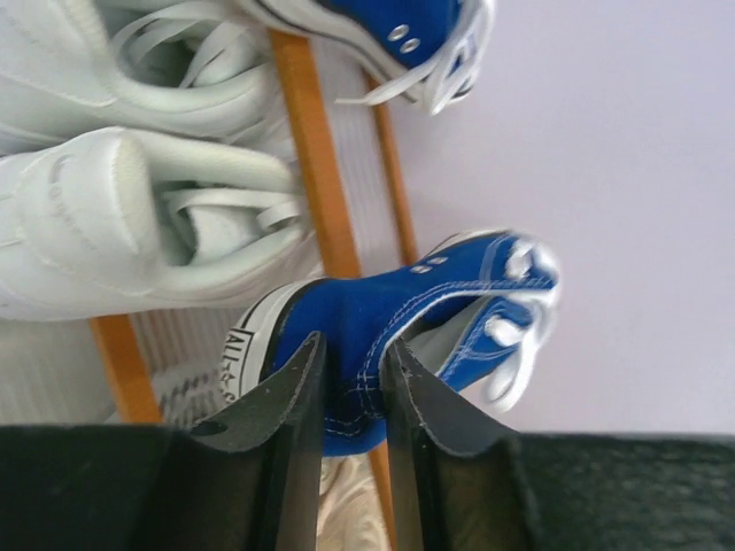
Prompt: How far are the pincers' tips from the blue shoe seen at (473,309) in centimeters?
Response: 4.9 cm

